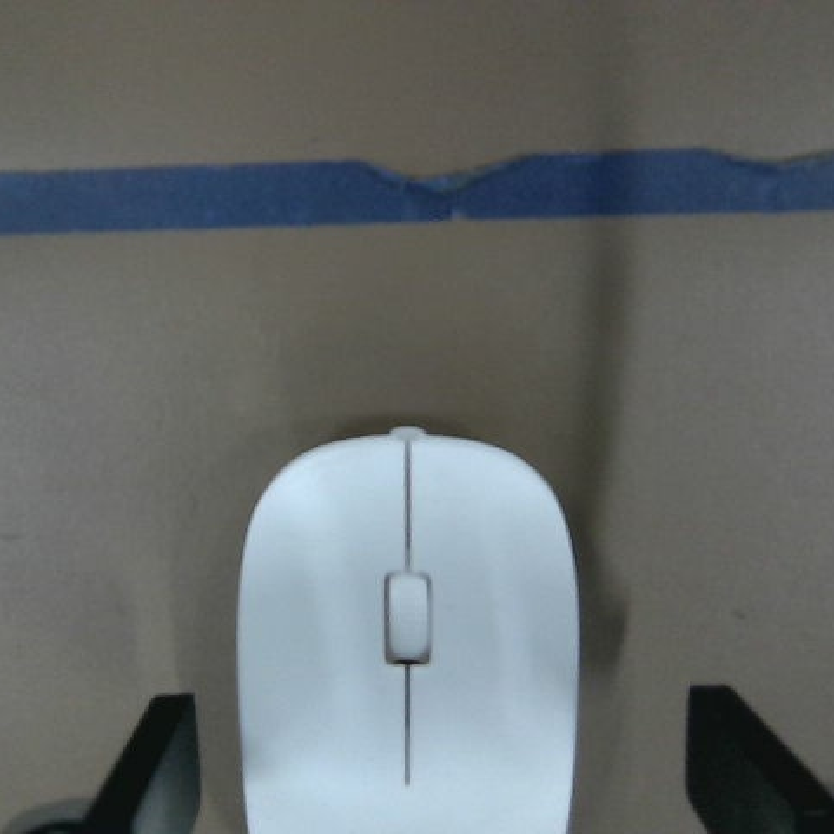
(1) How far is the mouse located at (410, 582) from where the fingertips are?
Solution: roughly 3.7 centimeters
